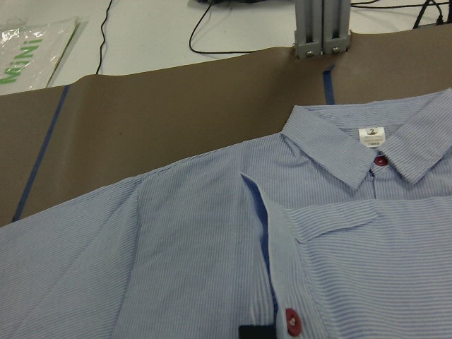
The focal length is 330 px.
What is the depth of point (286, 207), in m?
0.336
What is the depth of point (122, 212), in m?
0.379
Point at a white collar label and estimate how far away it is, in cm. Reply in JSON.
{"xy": [372, 134], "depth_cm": 35.5}
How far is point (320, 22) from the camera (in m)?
0.387
